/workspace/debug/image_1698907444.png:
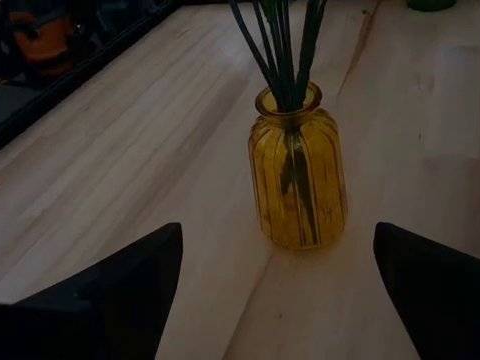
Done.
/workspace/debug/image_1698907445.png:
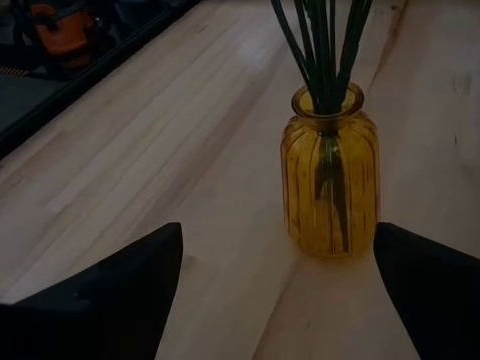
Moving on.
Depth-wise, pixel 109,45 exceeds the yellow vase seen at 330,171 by 2436 millimetres.
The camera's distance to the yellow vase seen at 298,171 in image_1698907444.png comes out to 193 millimetres.
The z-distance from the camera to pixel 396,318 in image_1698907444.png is 191 millimetres.
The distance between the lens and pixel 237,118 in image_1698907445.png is 363 millimetres.
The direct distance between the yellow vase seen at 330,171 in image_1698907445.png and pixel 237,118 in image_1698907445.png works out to 201 millimetres.
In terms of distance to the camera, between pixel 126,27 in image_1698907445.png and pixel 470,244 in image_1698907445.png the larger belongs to pixel 126,27 in image_1698907445.png.
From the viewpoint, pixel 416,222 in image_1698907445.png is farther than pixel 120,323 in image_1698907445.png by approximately 160 millimetres.
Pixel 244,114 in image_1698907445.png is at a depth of 365 millimetres.
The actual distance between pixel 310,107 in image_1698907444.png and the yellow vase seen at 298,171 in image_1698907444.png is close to 39 millimetres.
